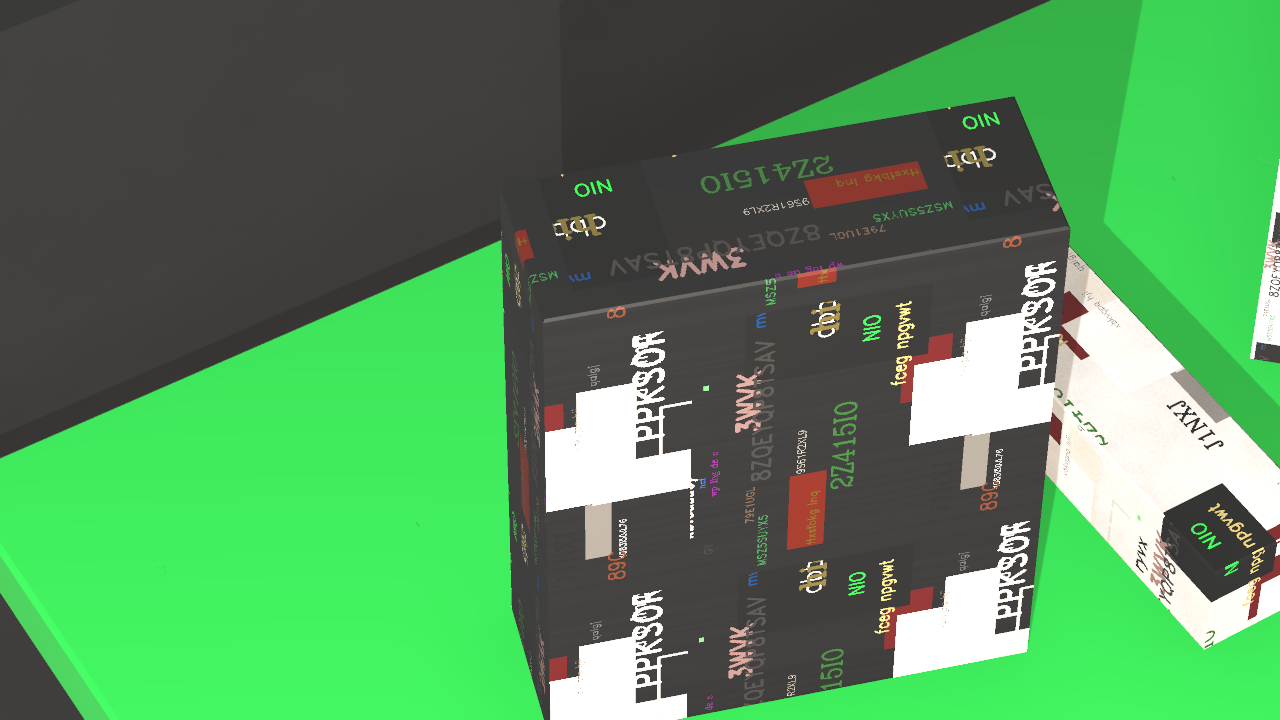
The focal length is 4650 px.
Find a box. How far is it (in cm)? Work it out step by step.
Position in the image: (779, 412)
Endpoints: (508, 466), (1055, 371)
Span in pixels = √((1055 − 508)² + (466 − 371)²) = 555 px
True span ≈ 17.7 cm
Depth = focal length × true span ÷ span in pixels = 4650 × 17.7 ÷ 555 = 148.3 cm
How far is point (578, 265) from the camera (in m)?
1.373
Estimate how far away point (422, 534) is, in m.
1.569
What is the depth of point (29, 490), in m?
1.581
